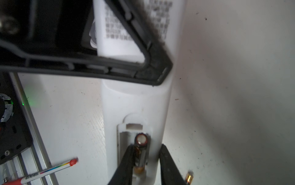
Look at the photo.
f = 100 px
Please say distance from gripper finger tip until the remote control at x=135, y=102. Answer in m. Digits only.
0.052
